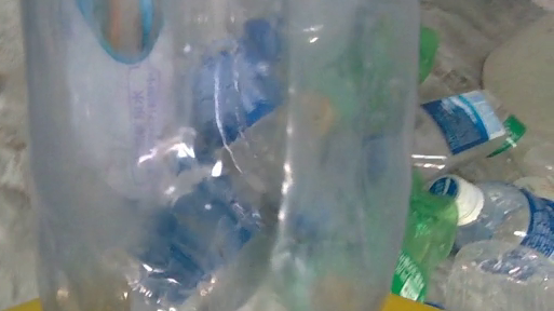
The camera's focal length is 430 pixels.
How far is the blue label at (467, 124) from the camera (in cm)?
29.7
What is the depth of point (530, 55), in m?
0.41
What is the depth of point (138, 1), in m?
0.30
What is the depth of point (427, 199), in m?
0.25
